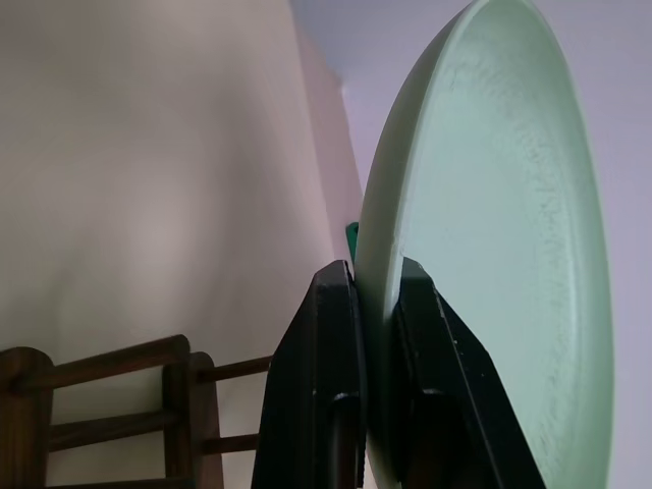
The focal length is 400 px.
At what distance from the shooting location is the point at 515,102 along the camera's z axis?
16.9 cm

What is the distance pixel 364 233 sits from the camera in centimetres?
8.0

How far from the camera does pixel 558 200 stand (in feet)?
0.668

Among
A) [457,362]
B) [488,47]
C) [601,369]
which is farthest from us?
[601,369]

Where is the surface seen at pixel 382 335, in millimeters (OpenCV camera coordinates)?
(11, 16, 70)

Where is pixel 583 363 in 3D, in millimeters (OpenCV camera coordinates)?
(131, 60, 199)

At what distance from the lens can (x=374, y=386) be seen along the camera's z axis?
0.069m

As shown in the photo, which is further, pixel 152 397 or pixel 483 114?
pixel 152 397

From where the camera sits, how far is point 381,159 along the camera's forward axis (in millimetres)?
84

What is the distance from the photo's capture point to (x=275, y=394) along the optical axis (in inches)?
2.35

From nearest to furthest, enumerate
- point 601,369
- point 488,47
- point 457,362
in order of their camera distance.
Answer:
point 457,362 → point 488,47 → point 601,369

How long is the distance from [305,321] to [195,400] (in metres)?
0.188

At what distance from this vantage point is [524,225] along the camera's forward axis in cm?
18.7

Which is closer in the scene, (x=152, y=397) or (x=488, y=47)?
(x=488, y=47)

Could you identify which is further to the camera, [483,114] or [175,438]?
[175,438]

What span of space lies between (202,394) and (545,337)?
18.8 centimetres

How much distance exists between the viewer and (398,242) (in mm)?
72

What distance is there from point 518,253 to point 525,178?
35 mm

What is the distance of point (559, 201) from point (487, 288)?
79 mm

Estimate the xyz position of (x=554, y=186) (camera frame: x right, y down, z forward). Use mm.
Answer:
(118, -29, 201)

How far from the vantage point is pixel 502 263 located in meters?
0.173

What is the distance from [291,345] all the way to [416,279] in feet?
0.087
